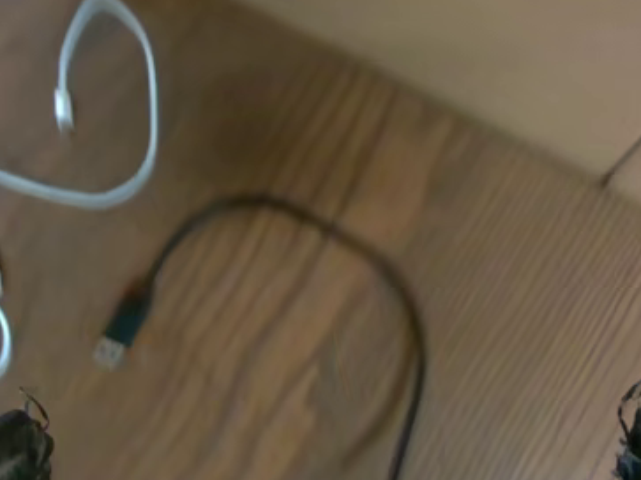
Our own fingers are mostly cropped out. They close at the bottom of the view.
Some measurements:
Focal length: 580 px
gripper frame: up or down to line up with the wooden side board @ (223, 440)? down
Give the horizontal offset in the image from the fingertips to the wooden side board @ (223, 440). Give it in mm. 55 millimeters left
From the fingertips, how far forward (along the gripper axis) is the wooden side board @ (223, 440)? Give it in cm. 16.0 centimeters
